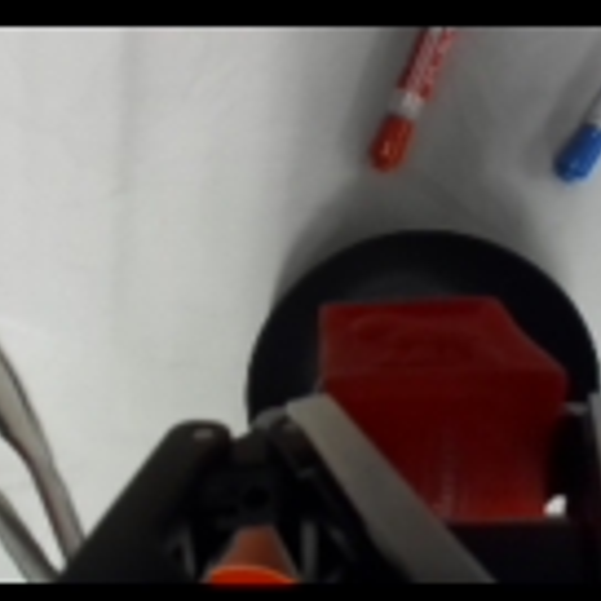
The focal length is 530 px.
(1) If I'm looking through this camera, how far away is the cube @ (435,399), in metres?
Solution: 0.119 meters.
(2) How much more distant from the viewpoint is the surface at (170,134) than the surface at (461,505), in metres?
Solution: 0.180 meters.
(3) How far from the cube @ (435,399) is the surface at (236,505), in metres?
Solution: 0.049 meters.
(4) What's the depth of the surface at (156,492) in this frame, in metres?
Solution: 0.092 meters.
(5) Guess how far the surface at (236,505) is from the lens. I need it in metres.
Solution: 0.106 meters.
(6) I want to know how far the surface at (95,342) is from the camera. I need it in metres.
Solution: 0.335 meters.
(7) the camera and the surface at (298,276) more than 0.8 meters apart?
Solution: No.
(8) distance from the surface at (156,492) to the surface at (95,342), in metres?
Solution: 0.264 meters.
